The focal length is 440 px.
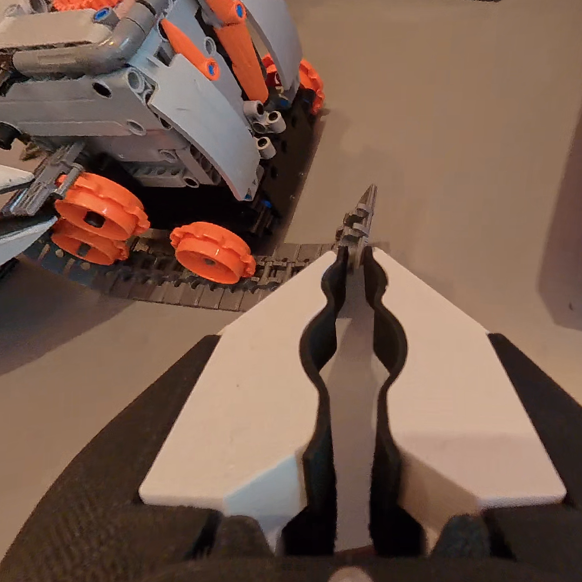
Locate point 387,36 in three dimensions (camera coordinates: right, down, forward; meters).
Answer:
(0.062, -0.158, 0.267)

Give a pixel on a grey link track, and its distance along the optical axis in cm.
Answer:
[185,280], 23.8 cm

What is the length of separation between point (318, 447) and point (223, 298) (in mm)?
163

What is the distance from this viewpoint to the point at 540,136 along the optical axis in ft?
0.619

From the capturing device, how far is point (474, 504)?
0.060 metres

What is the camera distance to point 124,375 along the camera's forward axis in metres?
0.236

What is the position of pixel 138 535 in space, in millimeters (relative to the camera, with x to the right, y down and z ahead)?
(-20, 33, 62)

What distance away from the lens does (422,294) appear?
10.4 centimetres

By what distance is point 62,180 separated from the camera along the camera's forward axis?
185 mm

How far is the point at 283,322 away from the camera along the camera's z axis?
0.099 metres

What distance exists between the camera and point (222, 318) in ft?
0.736

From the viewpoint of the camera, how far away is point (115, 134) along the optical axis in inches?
6.81
